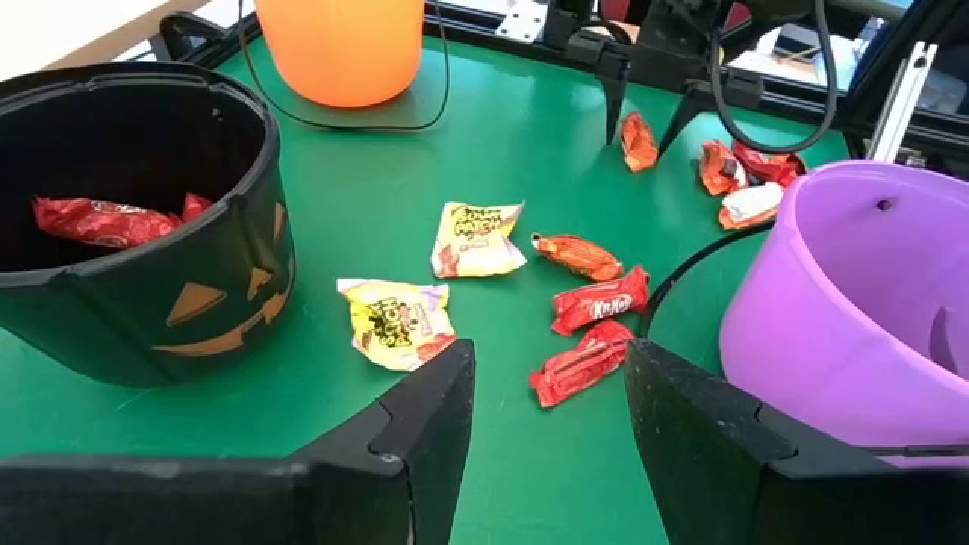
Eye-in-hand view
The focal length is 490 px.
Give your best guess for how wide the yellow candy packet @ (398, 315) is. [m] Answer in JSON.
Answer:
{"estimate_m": 0.067}
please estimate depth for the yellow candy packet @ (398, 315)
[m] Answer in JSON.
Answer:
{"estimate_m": 0.334}
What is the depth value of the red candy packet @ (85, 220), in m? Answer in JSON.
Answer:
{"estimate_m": 0.310}
